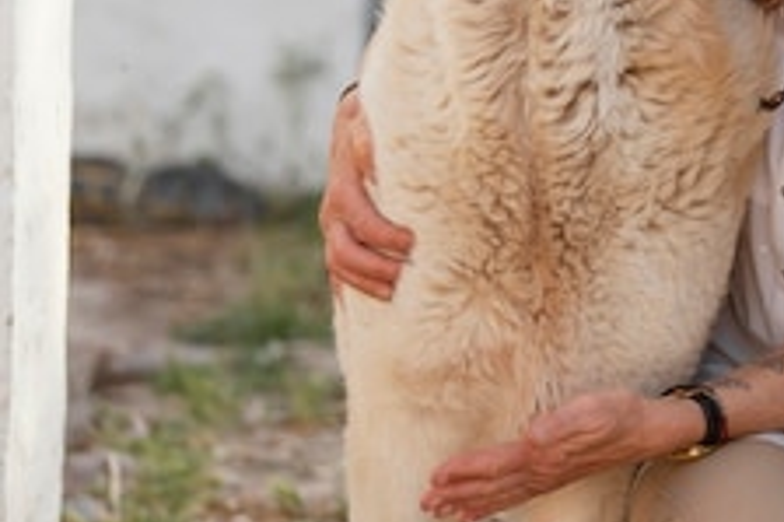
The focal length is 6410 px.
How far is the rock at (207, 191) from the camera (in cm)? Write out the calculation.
Edge pixels: (134, 203), (265, 205)
True span ≈ 30.2 cm
Span in pixels = √((265 − 134)² + (205 − 203)²) = 131 px
Distance = focal length × true span ÷ span in pixels = 6410 × 30.2 ÷ 131 = 1477.7 cm
